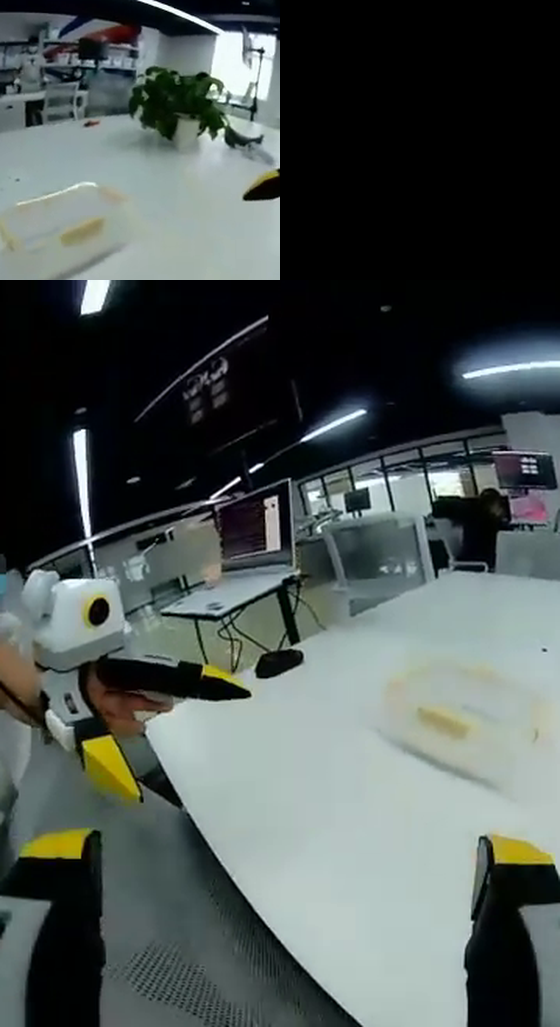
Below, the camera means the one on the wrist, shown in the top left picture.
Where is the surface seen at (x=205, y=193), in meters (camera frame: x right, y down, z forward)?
(0.150, 0.122, 0.552)

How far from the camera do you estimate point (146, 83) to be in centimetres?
86.9

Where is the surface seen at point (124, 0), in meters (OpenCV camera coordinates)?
(-0.450, -3.027, 4.773)

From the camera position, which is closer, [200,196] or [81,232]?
[81,232]

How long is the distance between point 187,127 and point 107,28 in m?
5.585

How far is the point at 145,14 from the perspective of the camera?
18.428 feet

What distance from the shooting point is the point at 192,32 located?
6155 millimetres

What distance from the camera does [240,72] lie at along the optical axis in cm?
541.7

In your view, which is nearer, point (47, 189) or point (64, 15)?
point (47, 189)

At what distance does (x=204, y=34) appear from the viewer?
5.976m

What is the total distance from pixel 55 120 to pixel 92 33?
3.291 m

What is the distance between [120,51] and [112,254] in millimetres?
6140

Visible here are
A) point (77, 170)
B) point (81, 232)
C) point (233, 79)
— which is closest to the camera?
point (81, 232)

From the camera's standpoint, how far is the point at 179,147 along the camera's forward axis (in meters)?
0.855

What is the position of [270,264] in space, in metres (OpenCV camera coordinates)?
(0.202, 0.189, 0.316)

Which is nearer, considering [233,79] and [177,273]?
[177,273]

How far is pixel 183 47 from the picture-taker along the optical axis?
6.339 metres

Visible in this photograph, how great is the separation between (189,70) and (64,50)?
3.161 meters

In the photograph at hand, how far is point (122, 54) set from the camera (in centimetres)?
601.7

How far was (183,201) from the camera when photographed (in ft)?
1.661

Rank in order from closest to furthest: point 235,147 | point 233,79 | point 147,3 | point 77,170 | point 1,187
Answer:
point 1,187 → point 77,170 → point 235,147 → point 147,3 → point 233,79

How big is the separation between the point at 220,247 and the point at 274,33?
6.284m

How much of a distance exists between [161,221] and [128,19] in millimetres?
6311
